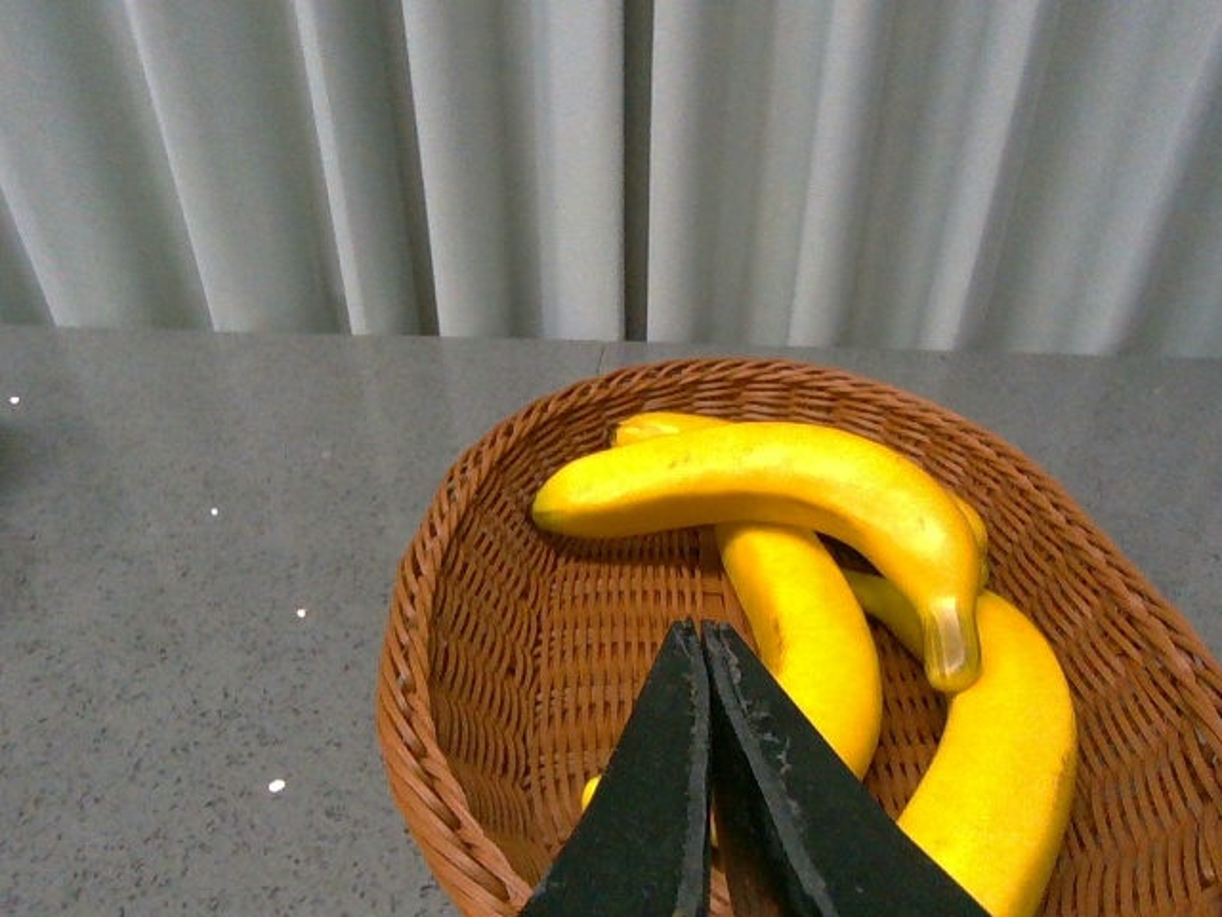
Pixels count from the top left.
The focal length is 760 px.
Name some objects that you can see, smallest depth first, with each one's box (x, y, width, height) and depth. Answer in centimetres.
yellow banana: [846, 571, 231, 346], 21.0 cm
yellow banana: [716, 523, 166, 255], 26.9 cm
yellow banana: [533, 422, 448, 270], 29.0 cm
brown wicker basket: [376, 359, 846, 558], 29.5 cm
yellow banana: [611, 411, 376, 143], 38.3 cm
white curtain: [0, 0, 1222, 355], 56.3 cm

